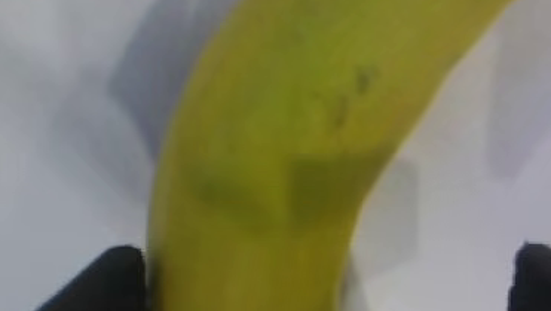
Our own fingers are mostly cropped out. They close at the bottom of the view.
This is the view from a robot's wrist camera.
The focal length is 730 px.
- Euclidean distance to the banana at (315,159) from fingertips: 2.6 centimeters.
